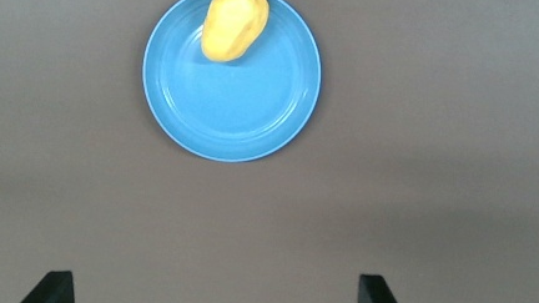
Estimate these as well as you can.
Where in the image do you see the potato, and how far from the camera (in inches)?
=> 232,21, 20 inches
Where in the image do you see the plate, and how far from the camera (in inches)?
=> 232,101, 22 inches
